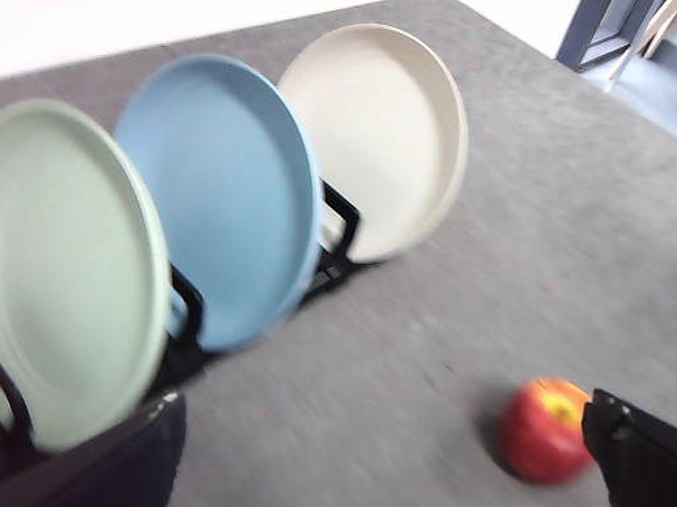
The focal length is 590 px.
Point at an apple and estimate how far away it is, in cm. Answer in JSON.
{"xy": [545, 427], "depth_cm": 41.7}
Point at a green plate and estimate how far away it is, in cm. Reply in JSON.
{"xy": [58, 272], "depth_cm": 38.6}
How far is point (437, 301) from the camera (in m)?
0.56
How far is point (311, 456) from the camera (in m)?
0.43
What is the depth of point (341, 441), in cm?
44.1
